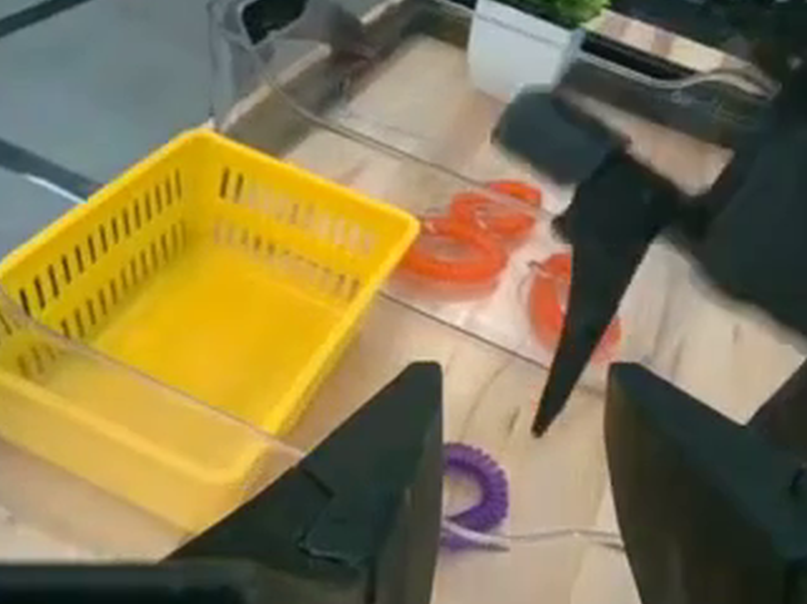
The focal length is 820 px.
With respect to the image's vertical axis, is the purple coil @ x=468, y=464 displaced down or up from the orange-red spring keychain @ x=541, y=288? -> down
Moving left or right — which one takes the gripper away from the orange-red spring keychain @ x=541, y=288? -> left
